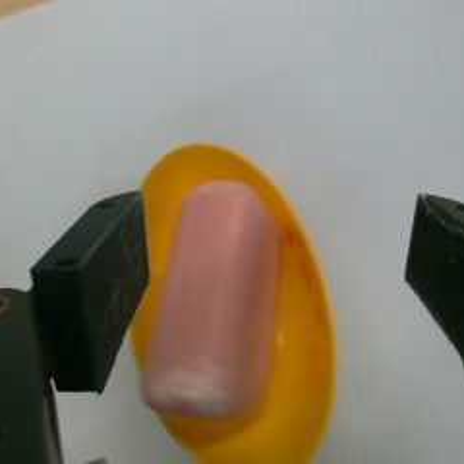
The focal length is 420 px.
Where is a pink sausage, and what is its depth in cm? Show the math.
Position in the image: (215, 294)
Edge pixels: (195, 417), (244, 186)
Size in the image = sqrt((244 - 195)**2 + (417 - 186)**2) = 236 px
Real size ~ 6.6 cm
Depth = focal length * real size / size in the image = 420 * 6.6 / 236 = 11.7 cm
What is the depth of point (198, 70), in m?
0.262
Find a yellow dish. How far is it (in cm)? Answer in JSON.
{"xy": [302, 290], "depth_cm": 16.5}
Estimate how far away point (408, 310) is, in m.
0.203
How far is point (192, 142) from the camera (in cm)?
24.2
